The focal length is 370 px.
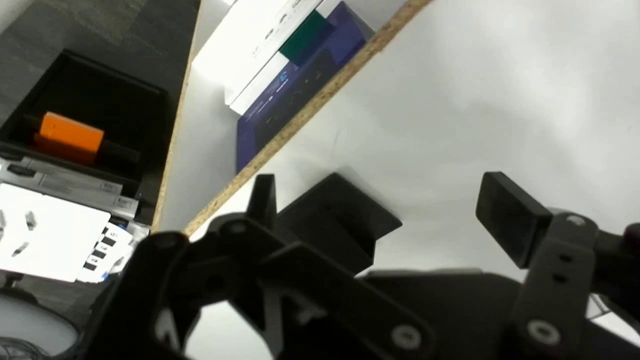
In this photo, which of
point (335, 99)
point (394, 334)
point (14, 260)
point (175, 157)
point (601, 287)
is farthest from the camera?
point (14, 260)

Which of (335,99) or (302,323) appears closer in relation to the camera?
(302,323)

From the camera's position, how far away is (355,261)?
0.226m

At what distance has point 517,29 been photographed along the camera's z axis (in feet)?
0.542

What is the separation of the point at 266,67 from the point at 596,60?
1.071ft

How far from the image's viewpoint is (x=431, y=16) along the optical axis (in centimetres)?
15.9

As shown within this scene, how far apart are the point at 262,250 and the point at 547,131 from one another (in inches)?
6.92

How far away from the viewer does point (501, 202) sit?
138 mm

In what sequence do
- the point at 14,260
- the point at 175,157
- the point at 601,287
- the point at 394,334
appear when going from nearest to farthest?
the point at 394,334
the point at 601,287
the point at 175,157
the point at 14,260

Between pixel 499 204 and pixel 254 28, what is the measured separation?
1.334ft

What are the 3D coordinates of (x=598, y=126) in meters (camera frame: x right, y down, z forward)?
(0.149, -0.029, 0.197)

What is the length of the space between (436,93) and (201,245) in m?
0.131

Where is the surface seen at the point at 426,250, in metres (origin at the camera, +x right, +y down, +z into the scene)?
(0.072, 0.047, 0.248)

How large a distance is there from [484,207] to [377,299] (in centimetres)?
9.7

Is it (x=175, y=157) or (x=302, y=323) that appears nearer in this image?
(x=302, y=323)

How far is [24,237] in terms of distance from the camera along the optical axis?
2.654 ft

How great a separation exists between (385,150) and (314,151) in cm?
3.8

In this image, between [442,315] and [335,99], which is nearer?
[442,315]

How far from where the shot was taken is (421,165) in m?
0.203

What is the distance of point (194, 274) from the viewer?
9.5 centimetres

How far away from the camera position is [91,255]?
87.7 cm

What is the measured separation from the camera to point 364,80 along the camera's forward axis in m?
0.170

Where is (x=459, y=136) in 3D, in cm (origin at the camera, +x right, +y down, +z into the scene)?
(7.3, -2.4, 19.4)
